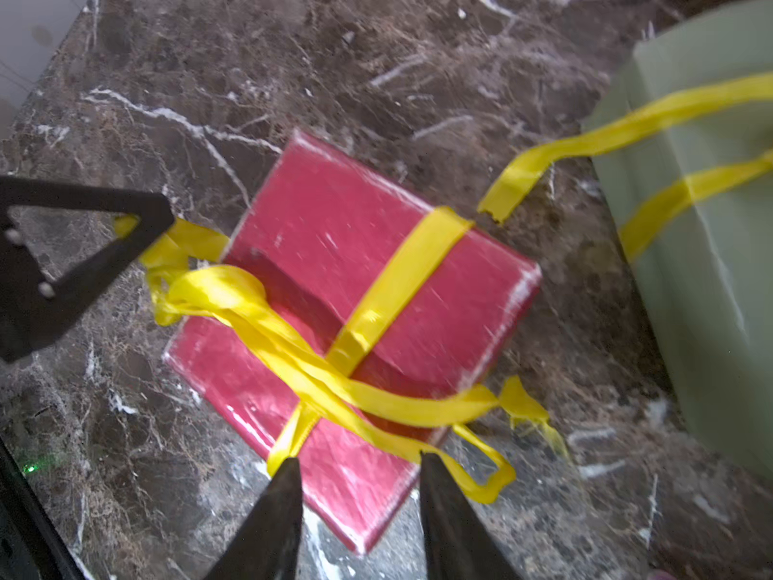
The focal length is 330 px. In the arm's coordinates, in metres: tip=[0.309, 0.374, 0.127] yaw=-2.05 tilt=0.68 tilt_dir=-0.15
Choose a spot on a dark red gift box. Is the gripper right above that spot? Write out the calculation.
Dark red gift box: at (328, 220)
Spot straight below the gripper: (381, 443)
Gap right in the image ≈ -0.025 m
Gap up in the image ≈ 0.087 m
Image right, in the arm's axes = (cos(yaw), sin(yaw)) = (cos(-2.05), sin(-2.05)) = (-0.461, -0.887)
Image up, in the arm's axes = (-sin(yaw), cos(yaw)) = (0.887, -0.461)
Move = gap right × image right + gap up × image up = -0.025 × (-0.461, -0.887) + 0.087 × (0.887, -0.461) = (0.089, -0.018) m
Goal = tip + move = (0.309, 0.374) + (0.089, -0.018) = (0.398, 0.356) m
Length of the move = √(0.089² + (-0.018)²) = 0.091 m
Lined up (within 0.02 m)? 0.091 ≥ 0.02, so no
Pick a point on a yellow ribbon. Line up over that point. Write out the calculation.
Yellow ribbon: at (222, 293)
Spot straight below the gripper: (381, 443)
Gap right in the image ≈ -0.067 m
Gap up in the image ≈ 0.054 m
Image right, in the arm's axes = (cos(yaw), sin(yaw)) = (cos(-2.05), sin(-2.05)) = (-0.461, -0.887)
Image up, in the arm's axes = (-sin(yaw), cos(yaw)) = (0.887, -0.461)
Move = gap right × image right + gap up × image up = -0.067 × (-0.461, -0.887) + 0.054 × (0.887, -0.461) = (0.079, 0.035) m
Goal = tip + move = (0.309, 0.374) + (0.079, 0.035) = (0.388, 0.409) m
Length of the move = √(0.079² + 0.035²) = 0.086 m
Already lined up (within 0.02 m)? 0.086 ≥ 0.02, so no
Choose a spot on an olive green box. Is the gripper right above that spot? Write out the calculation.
Olive green box: at (731, 272)
Spot straight below the gripper: (381, 443)
Gap right in the image ≈ 0.130 m
Gap up in the image ≈ 0.061 m
Image right, in the arm's axes = (cos(yaw), sin(yaw)) = (cos(-2.05), sin(-2.05)) = (-0.461, -0.887)
Image up, in the arm's axes = (-sin(yaw), cos(yaw)) = (0.887, -0.461)
Move = gap right × image right + gap up × image up = 0.130 × (-0.461, -0.887) + 0.061 × (0.887, -0.461) = (-0.006, -0.143) m
Goal = tip + move = (0.309, 0.374) + (-0.006, -0.143) = (0.303, 0.231) m
Length of the move = √((-0.006)² + (-0.143)²) = 0.143 m
Lined up (within 0.02 m)? 0.143 ≥ 0.02, so no
